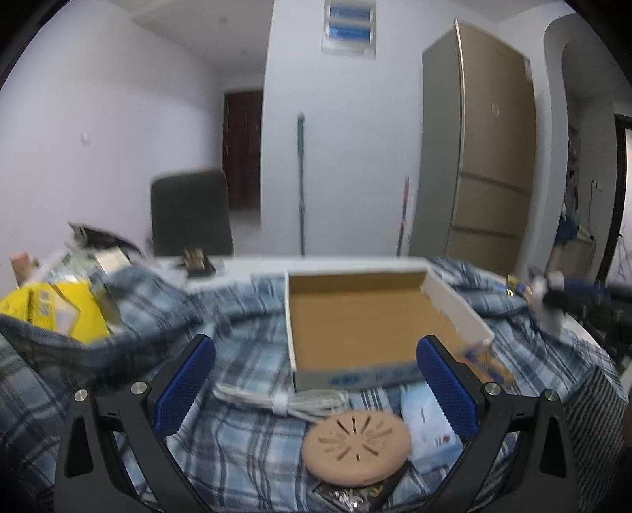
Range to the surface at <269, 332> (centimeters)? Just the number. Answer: 29.7
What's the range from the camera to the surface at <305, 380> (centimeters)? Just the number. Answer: 19.9
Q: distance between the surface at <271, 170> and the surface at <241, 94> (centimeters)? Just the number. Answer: 303.4
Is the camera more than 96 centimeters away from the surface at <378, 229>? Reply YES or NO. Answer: YES
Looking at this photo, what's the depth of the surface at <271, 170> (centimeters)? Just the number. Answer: 131.8
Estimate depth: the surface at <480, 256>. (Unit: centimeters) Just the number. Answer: 101.3
